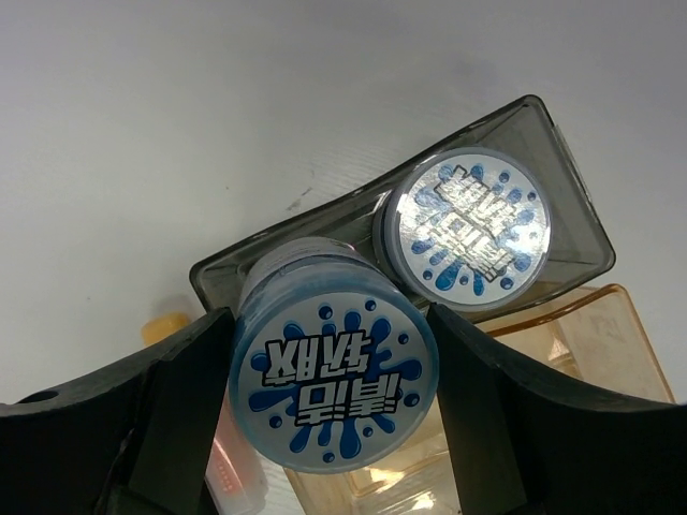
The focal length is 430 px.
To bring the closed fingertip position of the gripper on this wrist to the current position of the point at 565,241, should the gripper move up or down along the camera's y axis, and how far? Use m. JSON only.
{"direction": "up", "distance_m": 0.027}

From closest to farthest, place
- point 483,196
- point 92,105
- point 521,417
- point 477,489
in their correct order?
1. point 521,417
2. point 477,489
3. point 483,196
4. point 92,105

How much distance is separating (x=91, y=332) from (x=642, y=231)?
0.313m

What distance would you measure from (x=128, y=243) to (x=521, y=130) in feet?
0.658

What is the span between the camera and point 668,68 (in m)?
0.238

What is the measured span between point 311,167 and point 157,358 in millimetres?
156

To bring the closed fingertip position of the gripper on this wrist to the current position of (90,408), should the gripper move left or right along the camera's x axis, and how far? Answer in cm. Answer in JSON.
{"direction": "left", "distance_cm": 3.5}

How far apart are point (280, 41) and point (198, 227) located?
0.362 feet

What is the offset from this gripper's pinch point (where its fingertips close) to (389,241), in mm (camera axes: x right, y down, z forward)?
(22, -26, 14)

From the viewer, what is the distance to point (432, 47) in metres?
0.232

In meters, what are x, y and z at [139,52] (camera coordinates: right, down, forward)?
(-0.111, -0.112, 0.225)

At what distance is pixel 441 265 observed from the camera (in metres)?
0.161

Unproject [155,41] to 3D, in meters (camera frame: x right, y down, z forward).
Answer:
(-0.102, -0.118, 0.225)

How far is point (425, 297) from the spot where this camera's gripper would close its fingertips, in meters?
0.039

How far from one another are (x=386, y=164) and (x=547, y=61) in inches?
4.25

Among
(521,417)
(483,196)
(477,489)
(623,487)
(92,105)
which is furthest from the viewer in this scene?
(92,105)

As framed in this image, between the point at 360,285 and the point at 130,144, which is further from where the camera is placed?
the point at 130,144

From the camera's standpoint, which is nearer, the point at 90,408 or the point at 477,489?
the point at 90,408

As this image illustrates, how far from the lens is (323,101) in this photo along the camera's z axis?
230 millimetres

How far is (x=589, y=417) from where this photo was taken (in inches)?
2.05

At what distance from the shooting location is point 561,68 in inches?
9.26

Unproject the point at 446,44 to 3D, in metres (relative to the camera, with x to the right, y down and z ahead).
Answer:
(0.055, -0.119, 0.232)

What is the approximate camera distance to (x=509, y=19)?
23.3 cm

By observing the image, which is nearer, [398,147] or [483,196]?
[483,196]

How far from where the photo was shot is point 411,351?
0.117 meters

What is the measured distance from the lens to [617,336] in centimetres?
18.8
